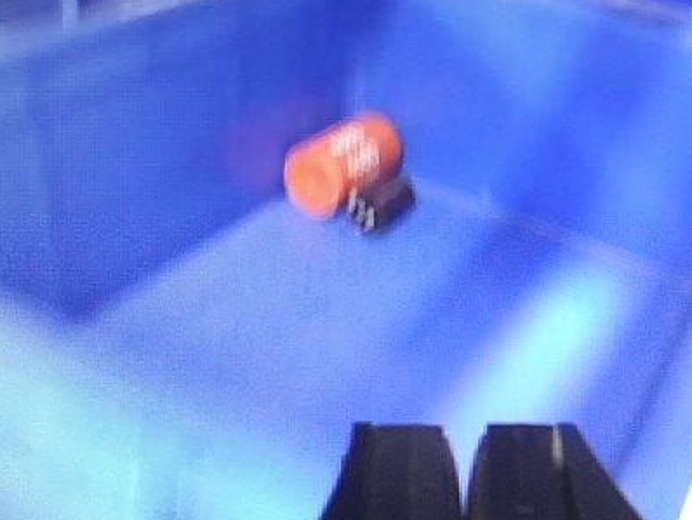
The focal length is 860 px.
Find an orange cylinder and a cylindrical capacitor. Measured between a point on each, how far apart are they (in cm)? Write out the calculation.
Orange cylinder: pixel (357, 152), depth ≈ 56.9 cm
Cylindrical capacitor: pixel (378, 204), depth ≈ 54.4 cm
Difference across the image ≈ 3.9 cm
Depth difference = 56.9 − 54.4 = 2.5 cm
Straight-line distance = √(difference across the image² + depth difference²) = √(3.9² + 2.5²) = 4.6 cm
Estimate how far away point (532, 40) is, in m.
0.538
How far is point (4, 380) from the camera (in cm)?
21.1
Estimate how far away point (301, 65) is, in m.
0.532
